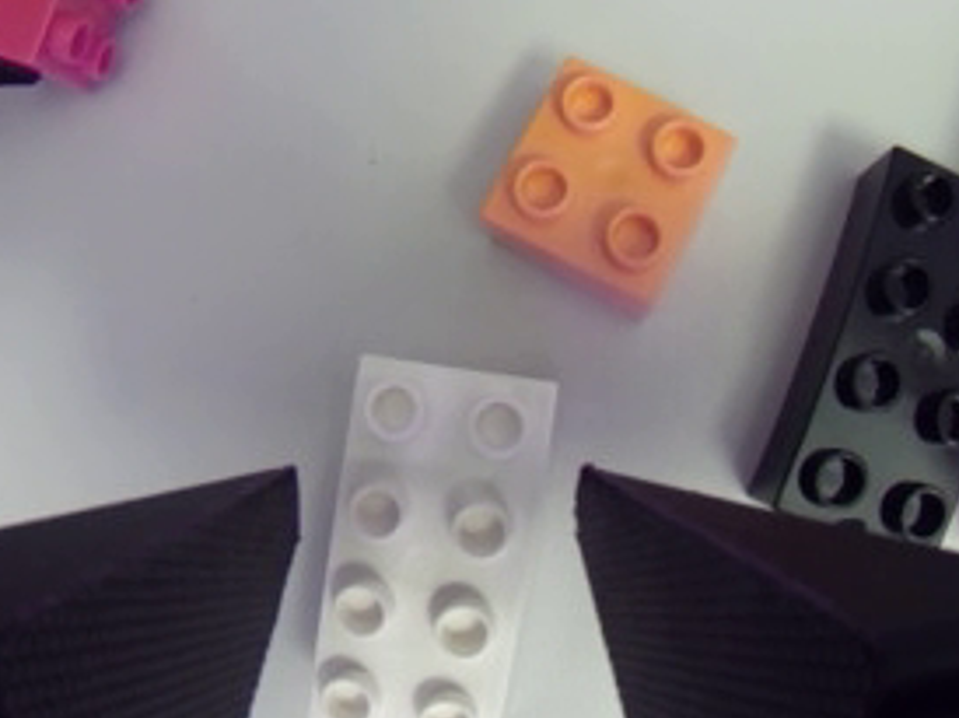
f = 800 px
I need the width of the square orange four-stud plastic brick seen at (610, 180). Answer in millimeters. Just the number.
31
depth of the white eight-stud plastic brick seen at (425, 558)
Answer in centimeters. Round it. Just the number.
14
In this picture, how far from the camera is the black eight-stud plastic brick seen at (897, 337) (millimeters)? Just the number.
112
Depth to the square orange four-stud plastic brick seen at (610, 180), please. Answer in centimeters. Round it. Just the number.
12
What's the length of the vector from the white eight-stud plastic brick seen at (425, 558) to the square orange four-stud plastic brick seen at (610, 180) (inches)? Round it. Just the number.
3
